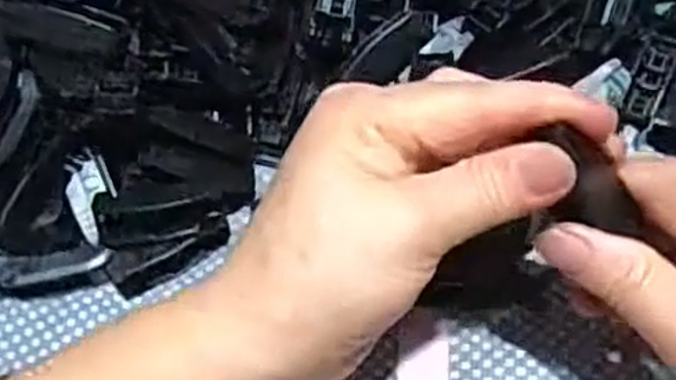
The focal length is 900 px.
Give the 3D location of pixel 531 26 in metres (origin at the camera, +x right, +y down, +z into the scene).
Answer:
(0.079, -0.067, 0.361)

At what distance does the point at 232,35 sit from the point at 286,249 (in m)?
0.150

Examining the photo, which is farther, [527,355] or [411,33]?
[411,33]

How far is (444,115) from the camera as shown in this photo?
0.800 ft

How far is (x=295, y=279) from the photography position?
230mm

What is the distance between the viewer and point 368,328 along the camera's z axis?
0.241 metres

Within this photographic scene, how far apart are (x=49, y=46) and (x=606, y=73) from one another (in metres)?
0.224

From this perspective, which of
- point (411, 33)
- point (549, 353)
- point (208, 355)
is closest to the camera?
point (208, 355)

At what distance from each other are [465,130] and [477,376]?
0.116 meters

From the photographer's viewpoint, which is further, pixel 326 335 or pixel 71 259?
pixel 71 259

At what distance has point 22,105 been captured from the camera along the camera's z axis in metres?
0.352

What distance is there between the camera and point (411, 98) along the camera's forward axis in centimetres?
24.5

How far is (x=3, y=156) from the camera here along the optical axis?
346 millimetres

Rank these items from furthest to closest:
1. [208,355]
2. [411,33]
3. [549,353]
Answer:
1. [411,33]
2. [549,353]
3. [208,355]

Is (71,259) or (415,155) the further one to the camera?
(71,259)

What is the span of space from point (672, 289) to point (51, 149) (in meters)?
0.233

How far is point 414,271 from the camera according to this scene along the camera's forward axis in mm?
237

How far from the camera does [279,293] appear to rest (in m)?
0.230

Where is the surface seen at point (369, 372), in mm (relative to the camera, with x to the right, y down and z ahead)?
(12, 66, 330)

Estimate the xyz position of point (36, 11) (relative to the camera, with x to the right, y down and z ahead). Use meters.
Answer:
(-0.119, -0.071, 0.358)

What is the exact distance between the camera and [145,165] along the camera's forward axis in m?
0.363

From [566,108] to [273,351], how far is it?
0.102 meters

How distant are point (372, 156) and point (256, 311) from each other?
51 mm
